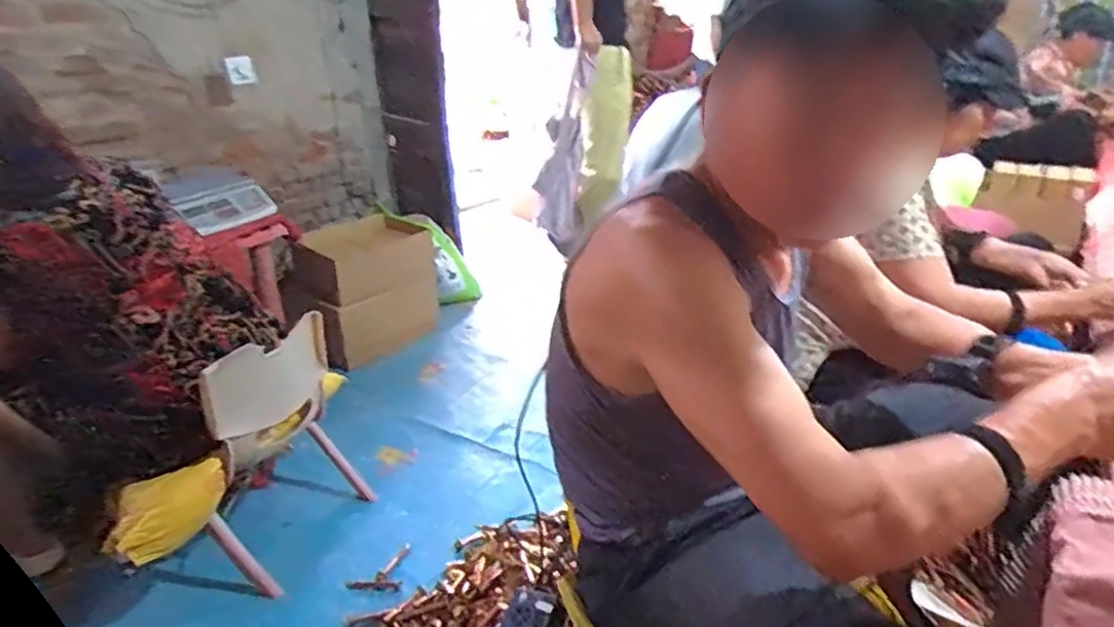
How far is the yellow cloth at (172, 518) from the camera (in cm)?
120.1
